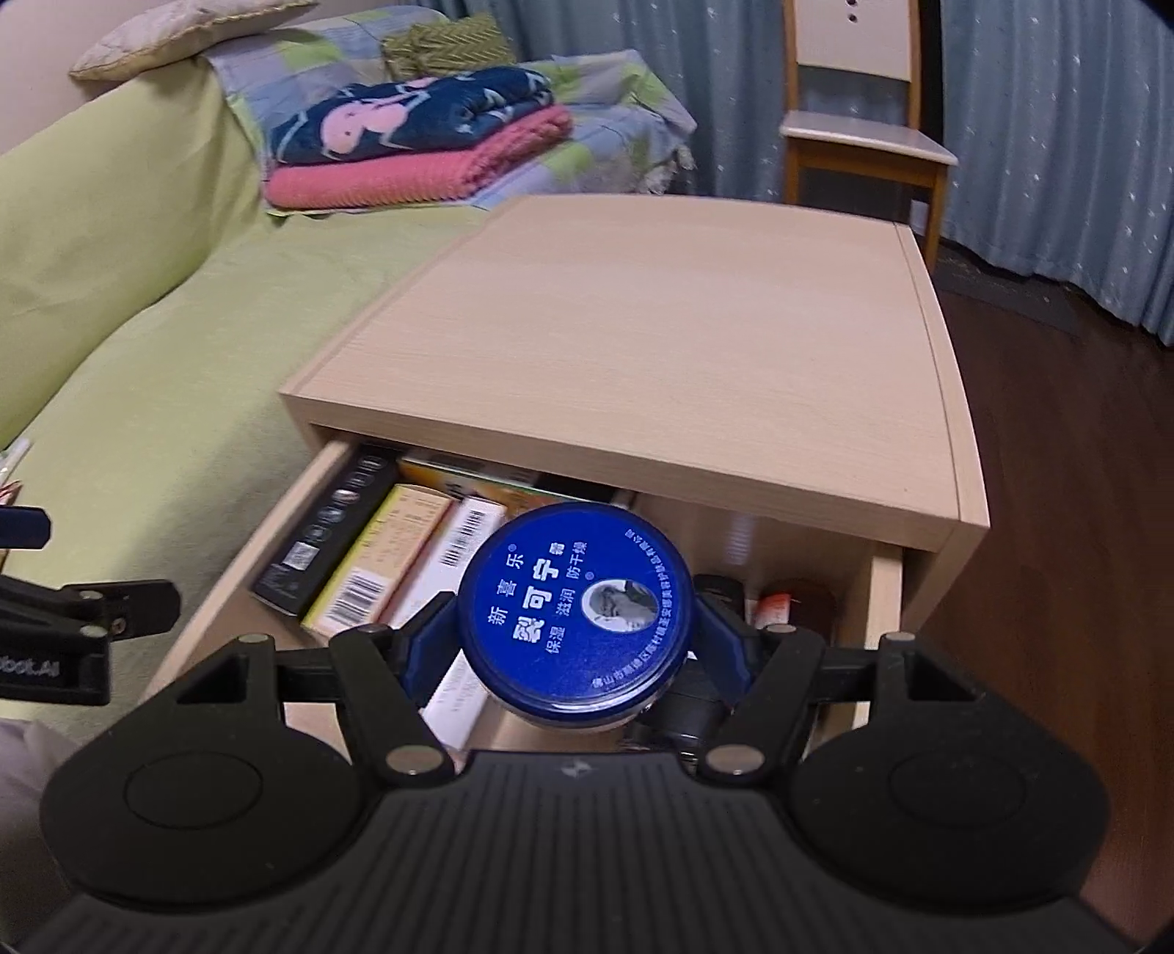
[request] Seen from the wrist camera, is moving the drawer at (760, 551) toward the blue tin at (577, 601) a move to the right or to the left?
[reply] Left
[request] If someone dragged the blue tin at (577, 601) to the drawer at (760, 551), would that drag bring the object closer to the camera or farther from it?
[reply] Farther
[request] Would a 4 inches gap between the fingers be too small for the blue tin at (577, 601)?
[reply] No
